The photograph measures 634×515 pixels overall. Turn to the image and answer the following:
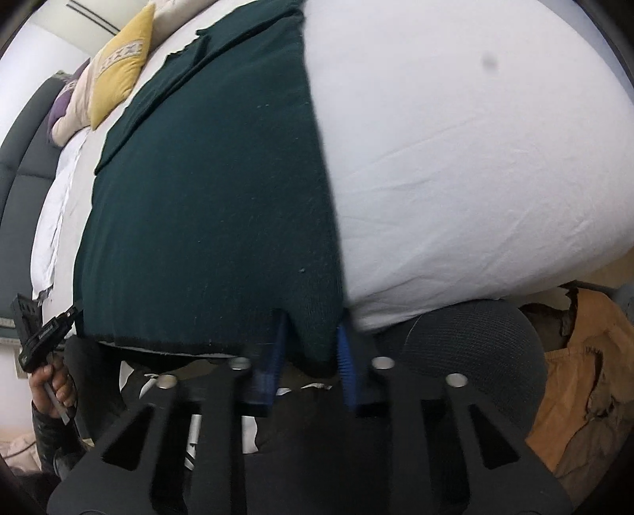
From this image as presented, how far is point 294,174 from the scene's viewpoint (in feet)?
0.424

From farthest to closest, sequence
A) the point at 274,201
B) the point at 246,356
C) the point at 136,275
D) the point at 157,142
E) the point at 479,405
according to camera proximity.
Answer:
the point at 157,142, the point at 136,275, the point at 274,201, the point at 246,356, the point at 479,405

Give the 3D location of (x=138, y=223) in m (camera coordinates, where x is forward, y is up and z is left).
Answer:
(0.185, 0.030, 0.161)

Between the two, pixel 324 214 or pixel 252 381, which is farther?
pixel 324 214

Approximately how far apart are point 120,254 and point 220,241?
0.148 m

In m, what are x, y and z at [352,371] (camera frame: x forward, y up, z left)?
(0.074, -0.039, -0.014)

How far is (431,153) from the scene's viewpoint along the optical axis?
0.110m

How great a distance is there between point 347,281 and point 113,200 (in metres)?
0.309

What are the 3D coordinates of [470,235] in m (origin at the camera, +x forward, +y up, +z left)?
(0.099, 0.009, -0.076)

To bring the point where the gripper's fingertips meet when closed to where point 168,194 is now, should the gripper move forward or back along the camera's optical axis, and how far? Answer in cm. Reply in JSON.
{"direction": "forward", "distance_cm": 4.3}

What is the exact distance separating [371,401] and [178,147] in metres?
0.235

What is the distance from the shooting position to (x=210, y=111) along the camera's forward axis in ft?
0.586

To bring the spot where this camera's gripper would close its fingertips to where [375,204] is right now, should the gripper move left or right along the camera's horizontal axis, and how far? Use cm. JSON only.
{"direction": "right", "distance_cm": 3.1}

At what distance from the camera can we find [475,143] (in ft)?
0.325

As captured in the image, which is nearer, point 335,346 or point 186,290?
point 335,346

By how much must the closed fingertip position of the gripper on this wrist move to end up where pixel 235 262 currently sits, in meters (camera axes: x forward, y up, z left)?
(0.002, 0.033, 0.043)

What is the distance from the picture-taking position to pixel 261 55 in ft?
0.580

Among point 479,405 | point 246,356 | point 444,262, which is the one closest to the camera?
point 479,405

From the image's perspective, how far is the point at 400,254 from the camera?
0.111 metres

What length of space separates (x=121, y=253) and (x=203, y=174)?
5.09 inches

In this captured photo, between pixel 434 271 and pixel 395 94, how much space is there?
0.112 m

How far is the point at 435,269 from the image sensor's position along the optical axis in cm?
10.7

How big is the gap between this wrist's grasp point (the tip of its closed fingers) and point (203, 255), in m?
0.077

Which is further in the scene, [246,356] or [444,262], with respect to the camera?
[444,262]

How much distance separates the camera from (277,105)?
0.148 m

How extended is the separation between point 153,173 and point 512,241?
28.6 centimetres

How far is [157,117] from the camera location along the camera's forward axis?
248 mm
